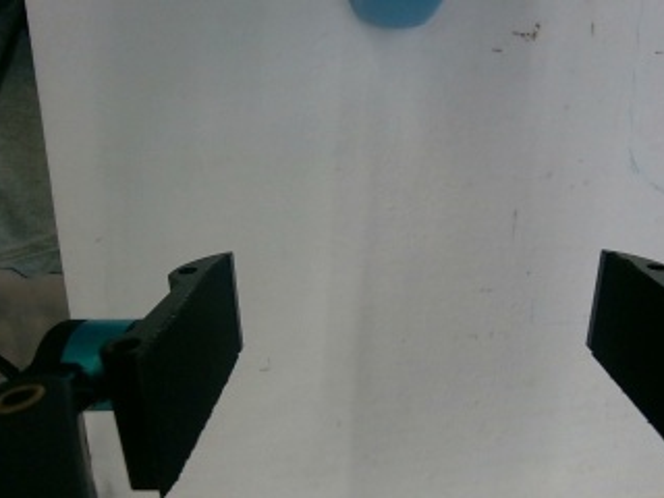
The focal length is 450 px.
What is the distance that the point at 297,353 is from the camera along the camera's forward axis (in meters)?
0.258

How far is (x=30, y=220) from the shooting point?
34.6 cm

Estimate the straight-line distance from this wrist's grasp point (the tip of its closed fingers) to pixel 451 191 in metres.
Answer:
0.141

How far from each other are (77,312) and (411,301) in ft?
0.594

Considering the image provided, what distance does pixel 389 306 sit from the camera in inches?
9.93

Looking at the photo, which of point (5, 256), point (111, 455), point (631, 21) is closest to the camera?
point (631, 21)

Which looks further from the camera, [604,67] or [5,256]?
[5,256]

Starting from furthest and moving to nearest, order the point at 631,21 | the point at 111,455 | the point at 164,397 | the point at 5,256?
the point at 5,256 → the point at 111,455 → the point at 631,21 → the point at 164,397

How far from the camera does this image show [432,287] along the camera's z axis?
0.820 feet

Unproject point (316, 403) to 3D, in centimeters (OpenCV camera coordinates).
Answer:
(-0.8, 9.0, 26.4)

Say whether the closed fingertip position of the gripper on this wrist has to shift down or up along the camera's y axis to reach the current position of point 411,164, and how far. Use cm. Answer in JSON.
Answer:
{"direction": "up", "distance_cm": 5.1}

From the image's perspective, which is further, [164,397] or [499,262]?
[499,262]

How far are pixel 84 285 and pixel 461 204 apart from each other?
0.206 m

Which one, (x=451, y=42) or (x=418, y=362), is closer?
(x=451, y=42)

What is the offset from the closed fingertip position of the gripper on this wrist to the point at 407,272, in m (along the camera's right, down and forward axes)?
(0.025, 0.007, 0.137)

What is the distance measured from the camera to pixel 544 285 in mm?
250

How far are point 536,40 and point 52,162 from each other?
25.3cm

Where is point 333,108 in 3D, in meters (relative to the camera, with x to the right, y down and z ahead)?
(0.001, -0.071, 0.230)

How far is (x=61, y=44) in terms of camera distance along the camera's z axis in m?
0.224

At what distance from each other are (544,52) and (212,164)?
0.181m

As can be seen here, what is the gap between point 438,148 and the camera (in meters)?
0.234

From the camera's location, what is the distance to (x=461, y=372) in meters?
0.261

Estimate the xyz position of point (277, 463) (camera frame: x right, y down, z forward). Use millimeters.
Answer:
(-32, 129, 273)

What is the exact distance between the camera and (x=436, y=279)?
0.249m

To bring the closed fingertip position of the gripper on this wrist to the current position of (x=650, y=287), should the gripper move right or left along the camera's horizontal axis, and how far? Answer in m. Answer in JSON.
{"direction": "right", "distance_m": 0.043}

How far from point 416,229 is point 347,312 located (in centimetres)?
6.0

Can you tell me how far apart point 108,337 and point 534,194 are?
22.3 centimetres
